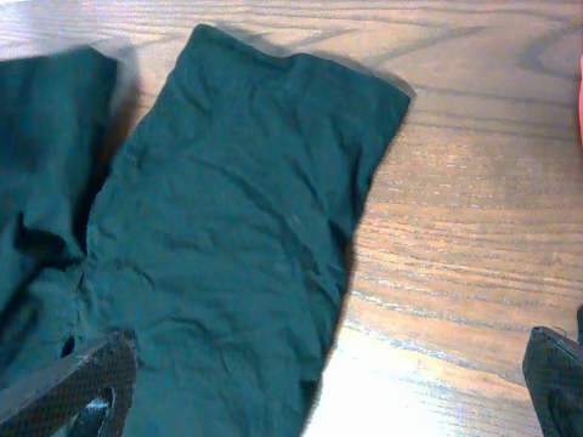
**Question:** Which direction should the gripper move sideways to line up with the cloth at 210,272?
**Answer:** left

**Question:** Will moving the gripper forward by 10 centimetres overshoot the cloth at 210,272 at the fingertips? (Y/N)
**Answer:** N

